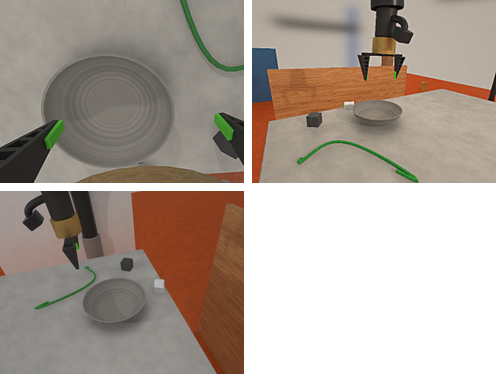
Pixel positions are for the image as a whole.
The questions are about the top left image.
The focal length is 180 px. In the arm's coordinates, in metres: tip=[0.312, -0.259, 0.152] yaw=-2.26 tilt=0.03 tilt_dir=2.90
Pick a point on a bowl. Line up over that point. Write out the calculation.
Bowl: pixel (109, 110)
Going straight down, the gripper lands at: (136, 66)
Error right in the picture ≈ -0.043 m
Error up in the picture ≈ -0.073 m
Picture right, in the arm's axes = (cos(yaw), sin(yaw)) = (cos(-2.26), sin(-2.26)) = (-0.636, -0.772)
Picture up, in the arm's axes = (-sin(yaw), cos(yaw)) = (0.772, -0.636)
Move = error right × picture right + error up × picture up = -0.043 × (-0.636, -0.772) + (-0.073) × (0.772, -0.636) = (-0.029, 0.080) m
New position = tip + move = (0.312, -0.259) + (-0.029, 0.080) = (0.283, -0.179) m
Length of the move = √((-0.029)² + 0.080²) = 0.085 m
Lined up to begin with (within 0.02 m)? 0.085 ≥ 0.02, so no
